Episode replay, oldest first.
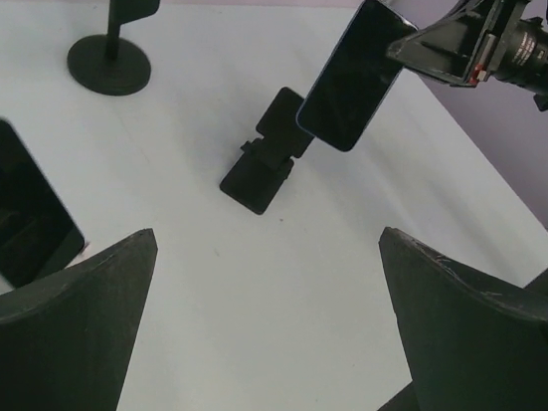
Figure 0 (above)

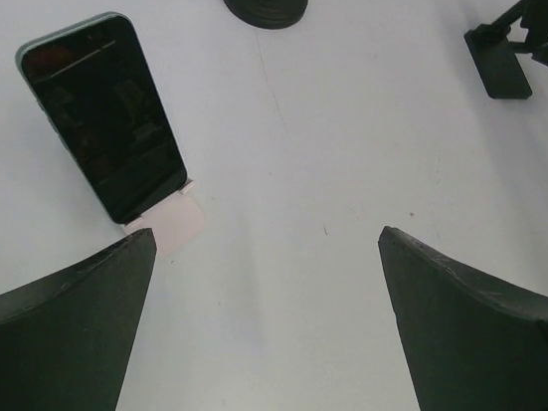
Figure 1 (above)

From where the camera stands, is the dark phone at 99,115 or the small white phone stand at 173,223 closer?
The dark phone

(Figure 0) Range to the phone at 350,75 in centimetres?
39.3 cm

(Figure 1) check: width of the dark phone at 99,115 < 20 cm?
Yes

